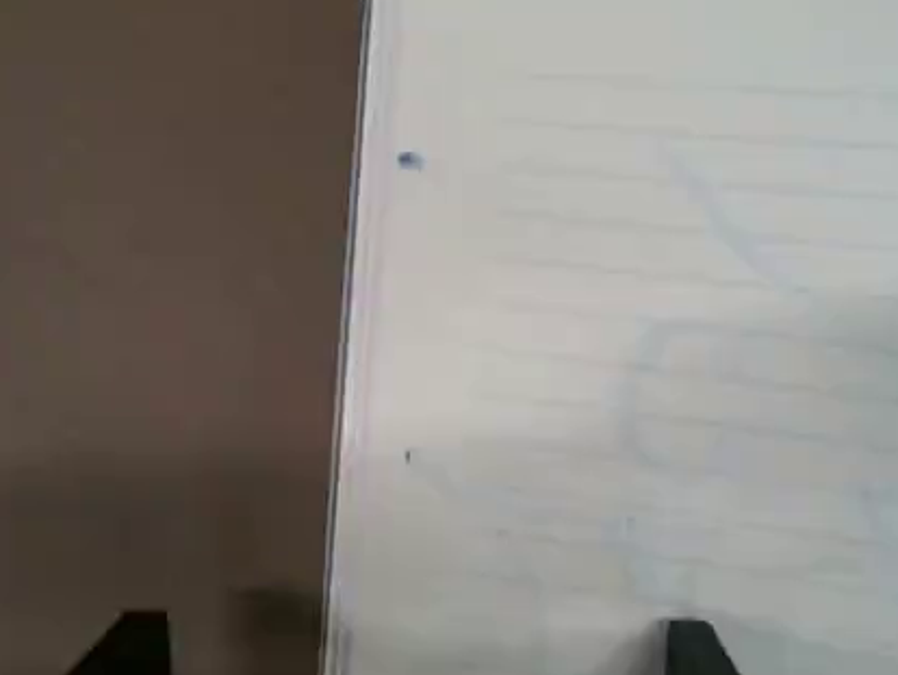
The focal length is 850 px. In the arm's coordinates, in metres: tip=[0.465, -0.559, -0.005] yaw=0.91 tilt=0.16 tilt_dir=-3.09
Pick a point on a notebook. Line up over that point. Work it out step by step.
Notebook: at (753, 283)
Where the gripper would land: (421, 627)
Gap right in the picture ~ 0.059 m
Gap up in the picture ~ 0.063 m
Picture right, in the arm's axes = (cos(yaw), sin(yaw)) = (cos(0.91), sin(0.91)) = (0.614, 0.790)
Picture up, in the arm's axes = (-sin(yaw), cos(yaw)) = (-0.790, 0.614)
Move = gap right * picture right + gap up * picture up = 0.059 * (0.614, 0.790) + 0.063 * (-0.790, 0.614) = (-0.014, 0.085) m
Target = tip + move = (0.465, -0.559) + (-0.014, 0.085) = (0.451, -0.474) m
Length of the move = sqrt((-0.014)**2 + 0.085**2) = 0.086 m
Lined up already (within 0.02 m)? 0.086 >= 0.02, so no
